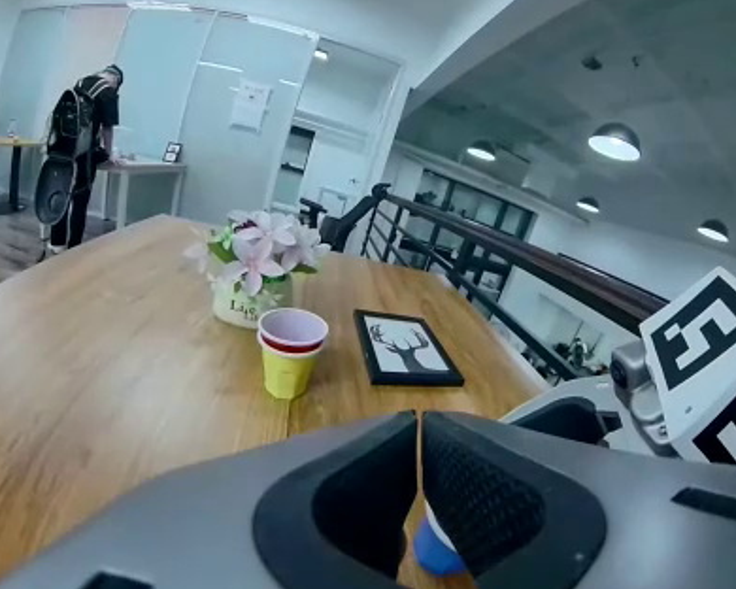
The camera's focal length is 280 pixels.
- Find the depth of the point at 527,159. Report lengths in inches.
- About 182.0 inches from the camera.
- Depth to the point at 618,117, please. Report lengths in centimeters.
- 260.4 centimeters.
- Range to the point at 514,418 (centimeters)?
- Close to 19.7 centimeters.
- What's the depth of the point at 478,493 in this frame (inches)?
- 2.8 inches from the camera.
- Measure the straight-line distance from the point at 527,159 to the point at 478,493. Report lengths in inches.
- Roughly 239.4 inches.
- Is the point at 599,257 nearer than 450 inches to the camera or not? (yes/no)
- Yes
